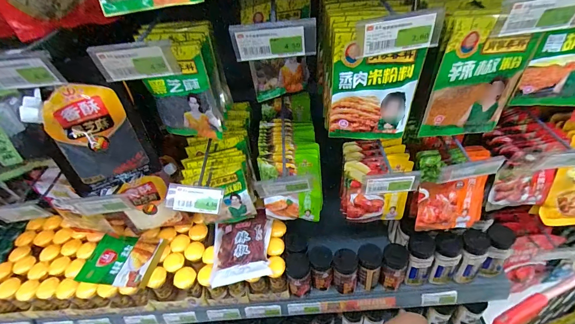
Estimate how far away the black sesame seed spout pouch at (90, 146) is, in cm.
51.6
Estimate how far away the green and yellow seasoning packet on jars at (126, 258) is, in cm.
74.5
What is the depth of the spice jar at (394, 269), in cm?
71.6
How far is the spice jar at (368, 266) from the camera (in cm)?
71.9
